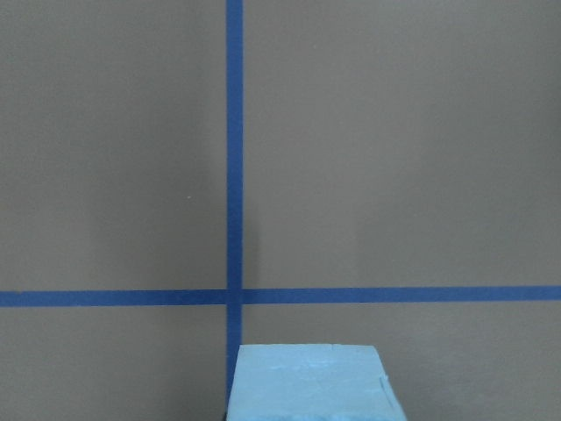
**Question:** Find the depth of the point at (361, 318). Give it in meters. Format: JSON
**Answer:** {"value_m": 0.266}

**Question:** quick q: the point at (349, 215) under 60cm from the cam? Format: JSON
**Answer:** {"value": true}

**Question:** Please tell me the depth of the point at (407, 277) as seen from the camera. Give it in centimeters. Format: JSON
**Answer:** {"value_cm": 26.5}

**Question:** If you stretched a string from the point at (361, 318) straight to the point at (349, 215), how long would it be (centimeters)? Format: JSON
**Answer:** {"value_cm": 6.9}

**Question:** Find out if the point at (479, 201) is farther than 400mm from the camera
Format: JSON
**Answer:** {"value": false}

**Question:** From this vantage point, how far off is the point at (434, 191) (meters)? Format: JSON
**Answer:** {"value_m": 0.260}

